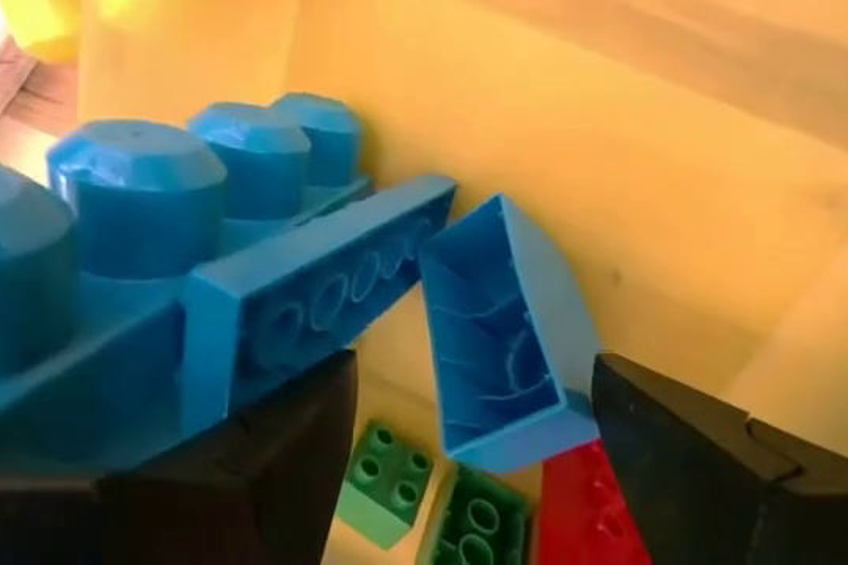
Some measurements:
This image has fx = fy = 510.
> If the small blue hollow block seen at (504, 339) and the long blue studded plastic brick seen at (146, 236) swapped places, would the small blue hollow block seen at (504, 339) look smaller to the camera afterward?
no
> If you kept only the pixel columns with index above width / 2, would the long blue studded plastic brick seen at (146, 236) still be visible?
no
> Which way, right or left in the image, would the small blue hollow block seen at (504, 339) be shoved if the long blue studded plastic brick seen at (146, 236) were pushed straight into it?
right
